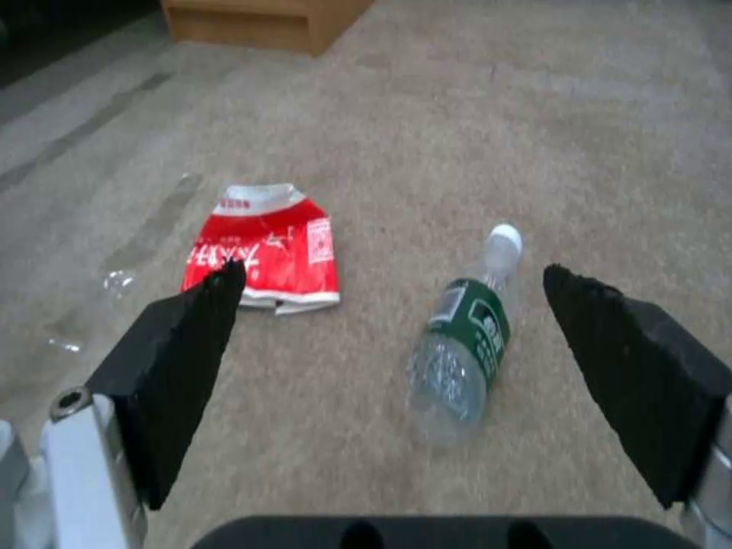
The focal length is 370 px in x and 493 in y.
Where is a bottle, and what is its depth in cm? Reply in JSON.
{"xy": [466, 343], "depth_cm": 25.3}
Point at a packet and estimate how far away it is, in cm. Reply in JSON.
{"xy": [267, 248], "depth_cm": 37.2}
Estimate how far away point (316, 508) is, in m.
0.26
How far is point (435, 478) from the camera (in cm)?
26.0
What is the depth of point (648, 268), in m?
0.36
